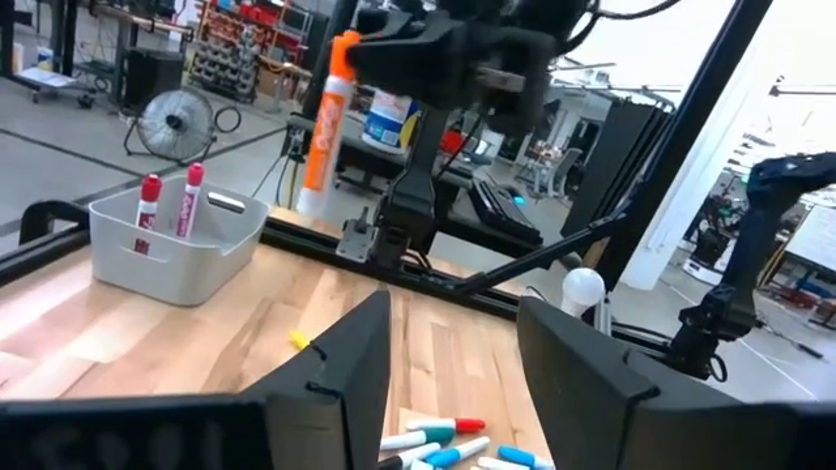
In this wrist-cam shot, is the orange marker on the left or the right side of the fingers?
left
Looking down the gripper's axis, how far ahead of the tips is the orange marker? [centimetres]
~18.0 centimetres
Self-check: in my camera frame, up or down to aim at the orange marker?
up
